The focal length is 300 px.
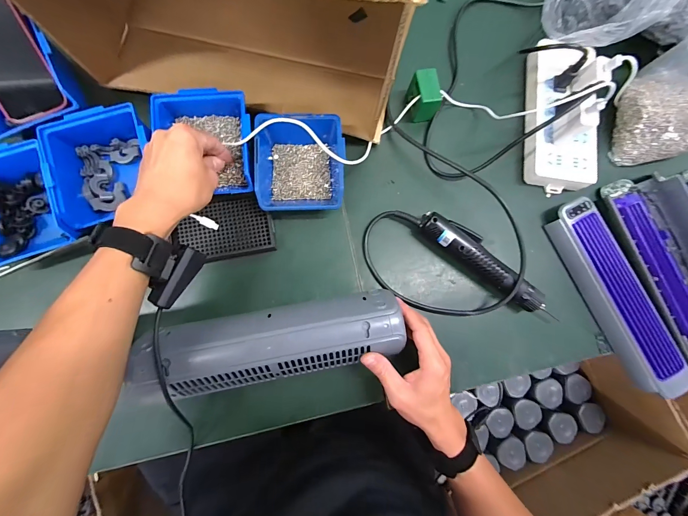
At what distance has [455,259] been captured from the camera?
42.7cm

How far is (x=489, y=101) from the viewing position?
52.0 centimetres

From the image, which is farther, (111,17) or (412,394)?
(111,17)

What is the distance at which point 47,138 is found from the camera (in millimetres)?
373

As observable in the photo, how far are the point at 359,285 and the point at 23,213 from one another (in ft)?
1.525

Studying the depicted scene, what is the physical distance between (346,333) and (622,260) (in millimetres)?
430

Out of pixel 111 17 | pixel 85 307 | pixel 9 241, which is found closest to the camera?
pixel 85 307

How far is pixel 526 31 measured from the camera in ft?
1.658

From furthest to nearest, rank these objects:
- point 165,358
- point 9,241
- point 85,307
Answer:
point 9,241
point 165,358
point 85,307

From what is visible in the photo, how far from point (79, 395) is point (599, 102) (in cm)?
63.8

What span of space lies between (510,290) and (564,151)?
236mm

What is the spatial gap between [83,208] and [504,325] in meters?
0.606

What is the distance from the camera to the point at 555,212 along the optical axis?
1.492ft

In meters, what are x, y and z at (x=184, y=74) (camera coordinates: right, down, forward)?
(-0.249, -0.287, 0.469)

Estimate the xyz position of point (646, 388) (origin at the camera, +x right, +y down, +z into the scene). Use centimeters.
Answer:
(43.8, 18.8, 43.3)

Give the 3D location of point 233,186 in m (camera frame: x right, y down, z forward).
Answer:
(-0.154, -0.100, 0.419)

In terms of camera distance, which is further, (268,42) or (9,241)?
(268,42)

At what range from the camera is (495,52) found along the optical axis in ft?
1.724

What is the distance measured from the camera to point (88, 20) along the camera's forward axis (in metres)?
0.410

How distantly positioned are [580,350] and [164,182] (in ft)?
1.910

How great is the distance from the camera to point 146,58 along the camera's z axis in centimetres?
46.2

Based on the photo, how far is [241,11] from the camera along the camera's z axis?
48.4 cm
